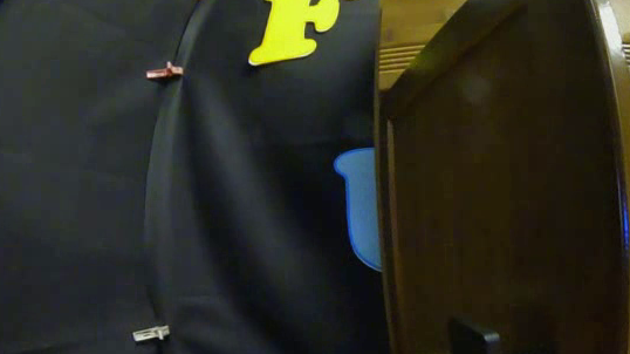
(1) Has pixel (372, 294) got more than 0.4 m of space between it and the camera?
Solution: yes
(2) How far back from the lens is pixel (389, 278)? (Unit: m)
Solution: roughly 0.360 m
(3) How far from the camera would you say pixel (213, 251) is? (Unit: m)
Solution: roughly 0.910 m
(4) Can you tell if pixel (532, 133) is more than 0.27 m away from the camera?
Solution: no
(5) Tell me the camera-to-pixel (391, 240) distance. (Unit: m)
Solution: roughly 0.364 m
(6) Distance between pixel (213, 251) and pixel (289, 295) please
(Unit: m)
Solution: roughly 0.233 m
